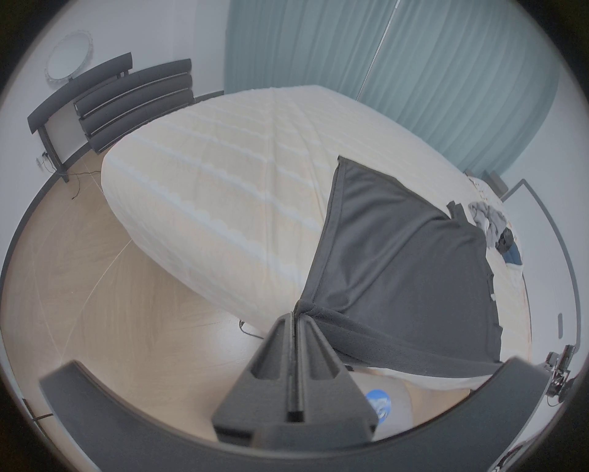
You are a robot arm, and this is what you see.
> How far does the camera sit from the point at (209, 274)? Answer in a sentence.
Along the camera's viewing axis, the point at (209, 274) is 19.0 centimetres out.
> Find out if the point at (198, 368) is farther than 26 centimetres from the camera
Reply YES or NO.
YES.
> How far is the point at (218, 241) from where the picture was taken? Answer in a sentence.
The scene depth at the point at (218, 241) is 18.3 centimetres.
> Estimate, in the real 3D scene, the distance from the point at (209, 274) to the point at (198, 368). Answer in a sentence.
The direct distance between the point at (209, 274) and the point at (198, 368) works out to 47.7 centimetres.
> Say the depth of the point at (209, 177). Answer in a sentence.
From the lens, the point at (209, 177) is about 22.2 centimetres away.
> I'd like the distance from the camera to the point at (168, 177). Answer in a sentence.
Seen from the camera, the point at (168, 177) lies at a depth of 20.5 centimetres.
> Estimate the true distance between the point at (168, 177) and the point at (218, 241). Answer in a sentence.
In the real scene, the point at (168, 177) and the point at (218, 241) are separated by 14.9 centimetres, point to point.
